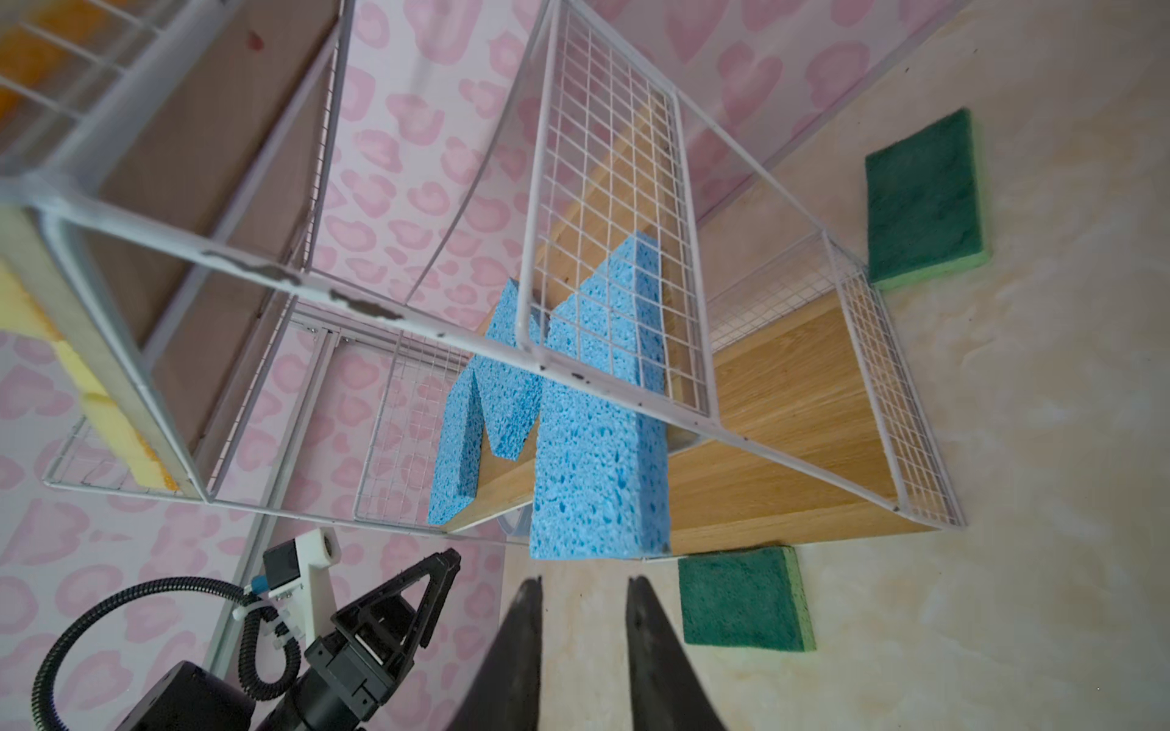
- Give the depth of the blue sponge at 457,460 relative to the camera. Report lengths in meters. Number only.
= 0.343
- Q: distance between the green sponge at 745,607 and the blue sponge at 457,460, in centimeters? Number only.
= 27.2
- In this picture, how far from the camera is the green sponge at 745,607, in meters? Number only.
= 0.350
